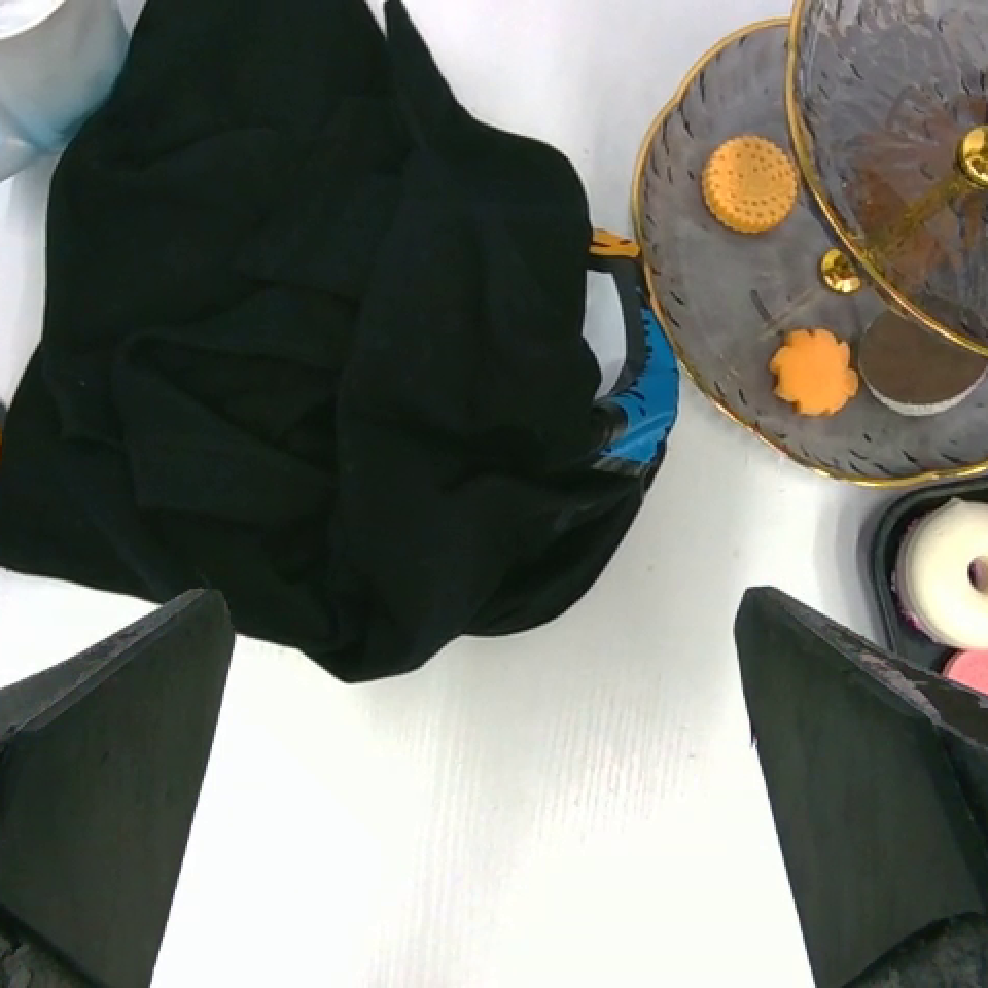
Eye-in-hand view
Question: When adding a border on one side to centre the white donut, which side is left without a border, right or left?
Answer: left

Question: If this photo were cropped to just its right half, would most of the white donut survive the crop?
Answer: yes

Question: Measured horizontally, which side edge of the photo is a shorter distance from the black cloth near (307, 427): left or right?
Answer: left

